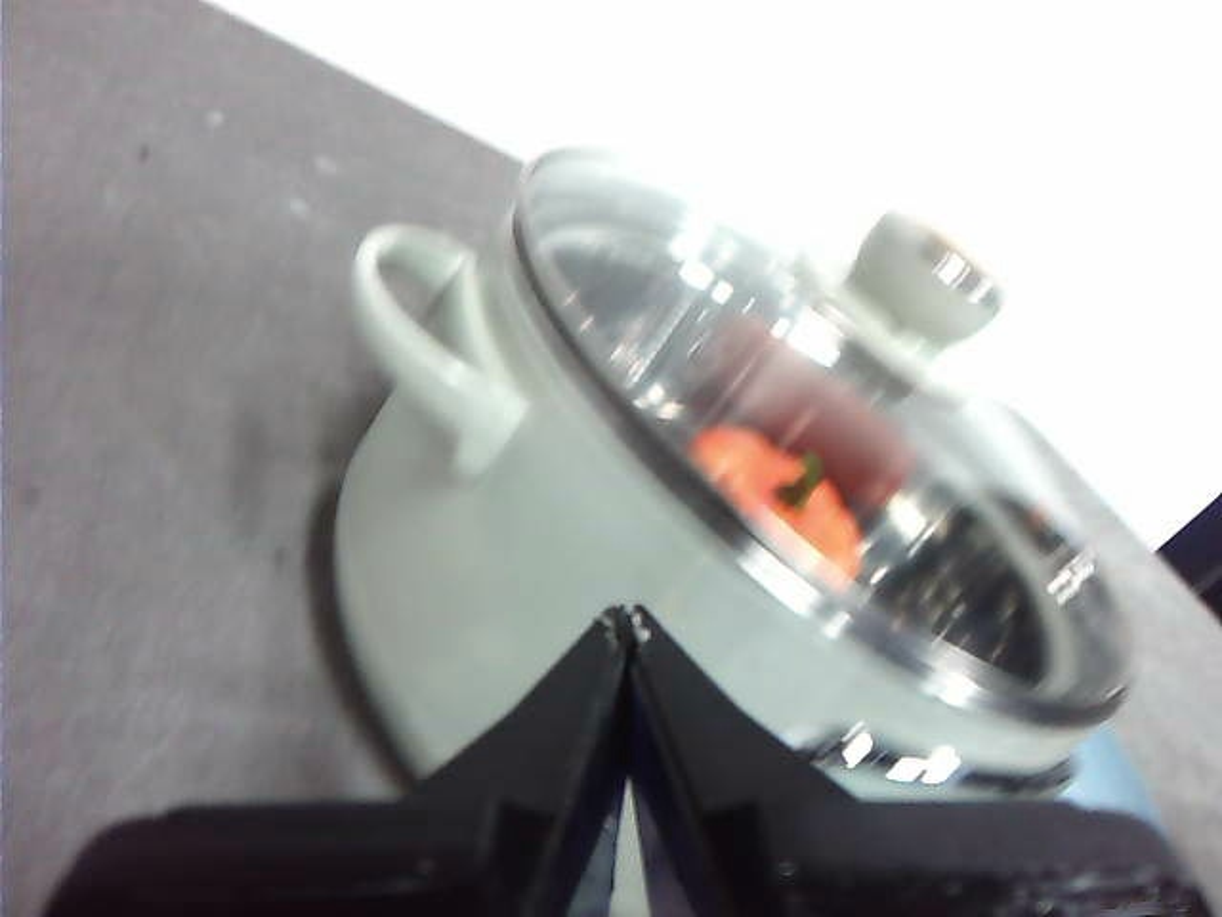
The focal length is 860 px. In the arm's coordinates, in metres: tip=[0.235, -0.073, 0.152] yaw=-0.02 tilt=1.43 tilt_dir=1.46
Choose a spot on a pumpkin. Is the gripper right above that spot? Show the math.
Pumpkin: pixel (781, 488)
Spot straight below the gripper: below the image
Offset right in the image ≈ 0.091 m
Offset up in the image ≈ 0.169 m
Image right, in the arm's axes = (cos(yaw), sin(yaw)) = (cos(-0.02), sin(-0.02)) = (1.000, -0.020)
Image up, in the arm's axes = (-sin(yaw), cos(yaw)) = (0.020, 1.000)
Move = offset right * image right + offset up * image up = 0.091 * (1.000, -0.020) + 0.169 * (0.020, 1.000) = (0.094, 0.167) m
Target = tip + move = (0.235, -0.073) + (0.094, 0.167) = (0.329, 0.094) m
Distance to move = sqrt(0.094^2 + 0.167^2) = 0.192 m
Lined up (within 0.02 m)? 0.192 >= 0.02, so no
